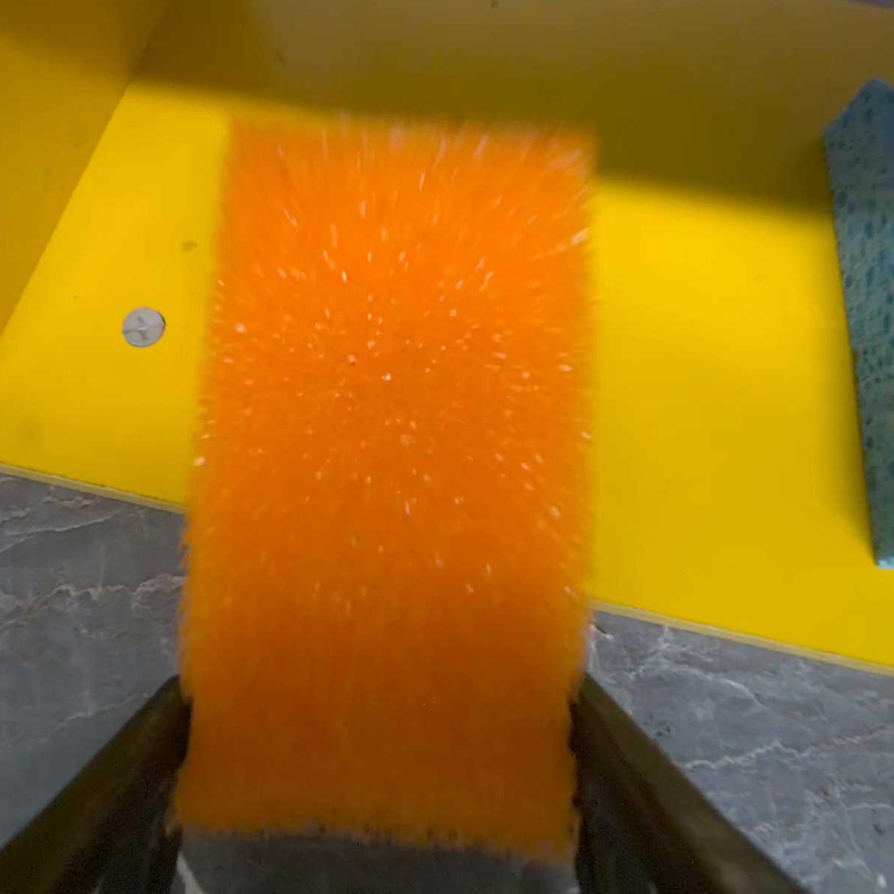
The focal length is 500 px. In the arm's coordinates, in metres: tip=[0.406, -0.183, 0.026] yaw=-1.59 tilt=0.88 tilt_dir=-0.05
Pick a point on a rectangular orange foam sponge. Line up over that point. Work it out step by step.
Rectangular orange foam sponge: pixel (385, 631)
Going straight down, the gripper lands at: (373, 713)
Error right in the picture ≈ 0.002 m
Error up in the picture ≈ 0.013 m
Picture right, in the arm's axes = (cos(yaw), sin(yaw)) = (cos(-1.59), sin(-1.59)) = (-0.019, -1.000)
Picture up, in the arm's axes = (-sin(yaw), cos(yaw)) = (1.000, -0.019)
Move = error right · picture right + error up · picture up = 0.002 · (-0.019, -1.000) + 0.013 · (1.000, -0.019) = (0.013, -0.002) m
New position = tip + move = (0.406, -0.183) + (0.013, -0.002) = (0.419, -0.185) m
Length of the move = √(0.013² + (-0.002)²) = 0.013 m
Lined up before moving (within 0.02 m)? 0.013 < 0.02, so yes
